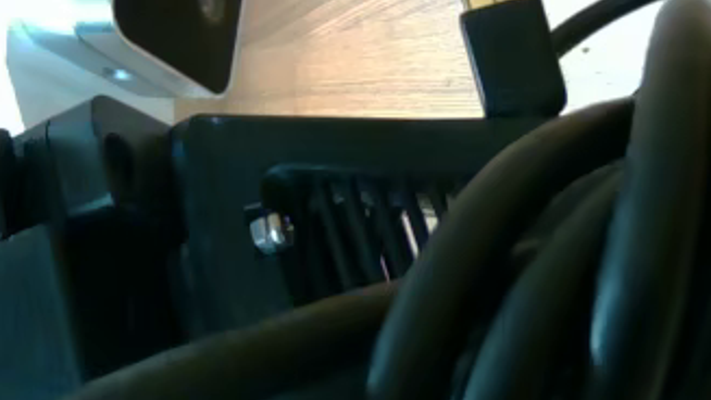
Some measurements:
camera proximity point (375,398) vs point (318,216) ... Point (375,398).
point (568,201) camera distance ... 7 centimeters.
point (616,338) / point (318,216) distance ... 8 centimeters.
depth at point (379,161) ... 13 centimeters.
Euclidean point (379,161)–point (88,331) ... 6 centimeters.
point (88,331) depth (from camera) ... 11 centimeters.
true distance point (66,31) to point (375,398) ... 11 centimeters.
